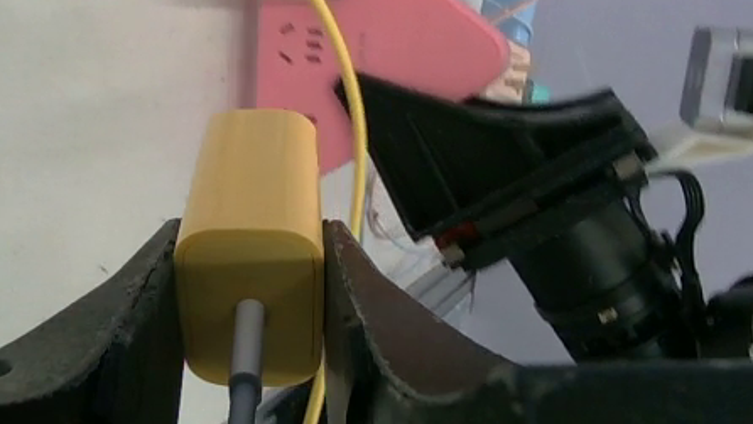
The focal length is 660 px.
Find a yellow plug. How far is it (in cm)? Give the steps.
Location: (247, 247)
Edge pixels: (176, 248), (323, 248)
Span in pixels = 323 - 176 = 147 px
Real span ≈ 2.6 cm
Distance from the camera = focal length * real span / span in pixels = 660 * 2.6 / 147 = 11.7 cm
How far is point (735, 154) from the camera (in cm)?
25.2
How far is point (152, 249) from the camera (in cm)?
12.1
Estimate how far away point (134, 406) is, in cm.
7.2
